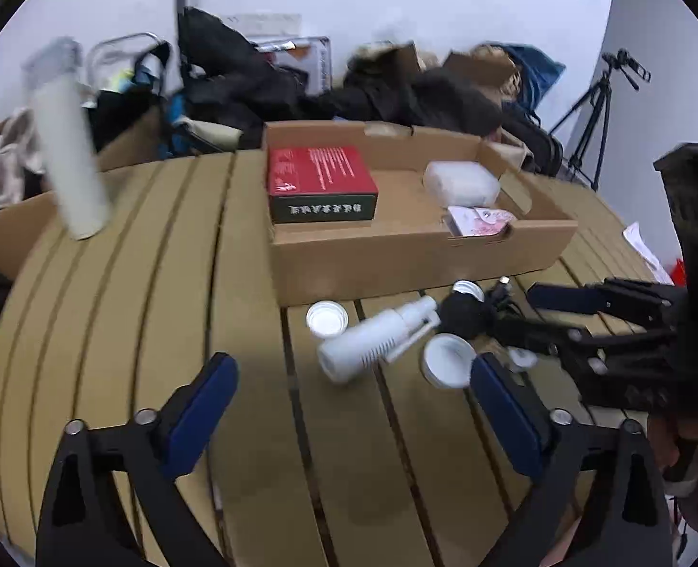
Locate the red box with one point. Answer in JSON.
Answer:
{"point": [320, 178]}
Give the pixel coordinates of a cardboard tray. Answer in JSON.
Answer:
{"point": [404, 260]}
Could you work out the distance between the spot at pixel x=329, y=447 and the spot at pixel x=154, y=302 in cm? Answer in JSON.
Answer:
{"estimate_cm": 17.7}
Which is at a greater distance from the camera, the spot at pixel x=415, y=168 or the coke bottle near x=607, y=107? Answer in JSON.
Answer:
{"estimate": null}
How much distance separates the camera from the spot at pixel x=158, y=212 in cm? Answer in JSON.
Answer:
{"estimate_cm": 27.9}
